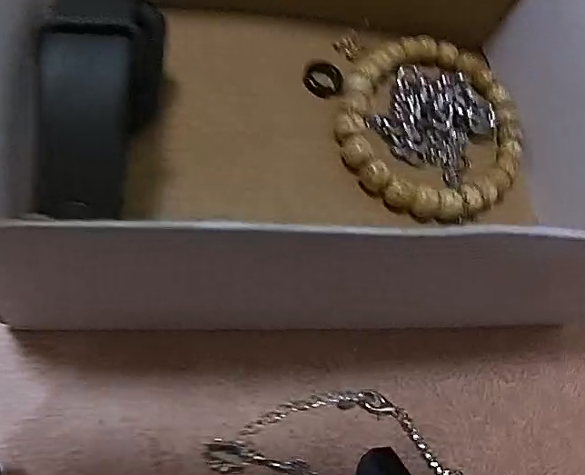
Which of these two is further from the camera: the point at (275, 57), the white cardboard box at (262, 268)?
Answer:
That's the point at (275, 57).
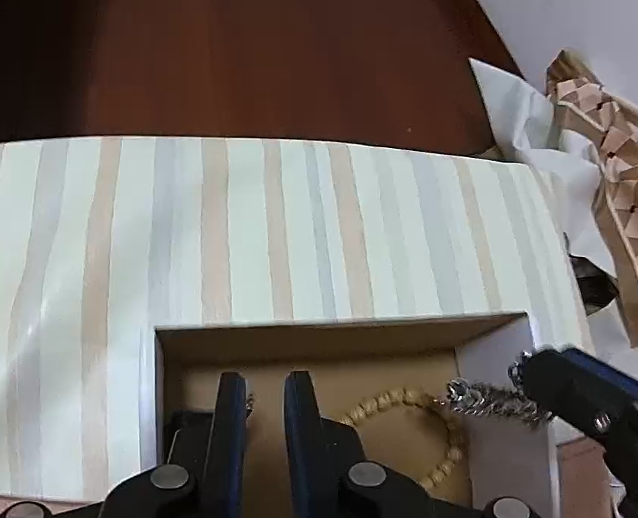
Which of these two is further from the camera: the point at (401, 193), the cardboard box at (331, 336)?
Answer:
That's the point at (401, 193).
